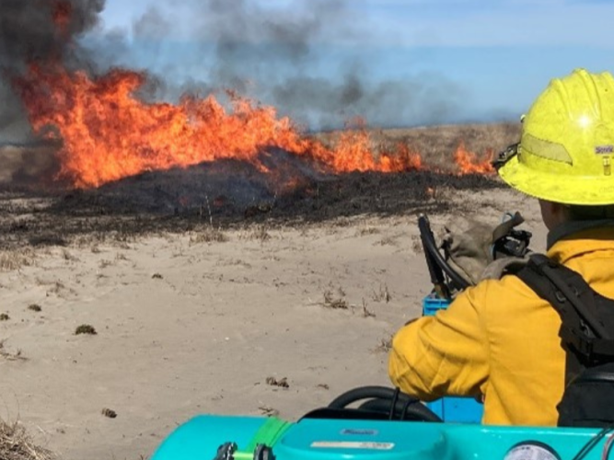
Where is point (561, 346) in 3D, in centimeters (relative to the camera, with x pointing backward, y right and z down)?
(-233, 51, 23)

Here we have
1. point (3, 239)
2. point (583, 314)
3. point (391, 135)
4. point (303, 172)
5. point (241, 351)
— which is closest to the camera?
point (583, 314)

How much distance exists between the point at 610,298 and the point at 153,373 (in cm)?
574

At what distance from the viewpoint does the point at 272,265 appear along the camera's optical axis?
39.9 feet

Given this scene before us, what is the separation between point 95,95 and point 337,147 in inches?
210

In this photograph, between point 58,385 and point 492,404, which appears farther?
point 58,385

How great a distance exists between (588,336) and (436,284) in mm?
1321

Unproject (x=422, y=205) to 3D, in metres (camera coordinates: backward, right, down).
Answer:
(-17.20, 1.71, -0.36)

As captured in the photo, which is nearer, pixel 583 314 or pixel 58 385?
pixel 583 314

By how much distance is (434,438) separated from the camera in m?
1.71

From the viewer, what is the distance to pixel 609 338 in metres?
2.23

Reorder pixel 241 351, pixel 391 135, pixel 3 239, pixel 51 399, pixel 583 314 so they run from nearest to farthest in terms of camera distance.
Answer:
pixel 583 314 < pixel 51 399 < pixel 241 351 < pixel 3 239 < pixel 391 135

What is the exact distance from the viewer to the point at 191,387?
7.40 m

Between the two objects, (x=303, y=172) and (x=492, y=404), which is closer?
(x=492, y=404)

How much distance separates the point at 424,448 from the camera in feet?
5.42

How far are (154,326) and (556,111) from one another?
6.94 m

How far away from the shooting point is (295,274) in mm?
11532

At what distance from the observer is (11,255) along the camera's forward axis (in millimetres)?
12420

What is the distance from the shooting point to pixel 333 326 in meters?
9.20

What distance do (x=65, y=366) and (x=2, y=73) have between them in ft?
54.2

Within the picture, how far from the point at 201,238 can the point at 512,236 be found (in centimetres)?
1059

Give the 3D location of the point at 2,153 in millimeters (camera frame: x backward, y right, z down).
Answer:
(-37457, -9760, -2462)

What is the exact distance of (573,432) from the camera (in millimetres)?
1744
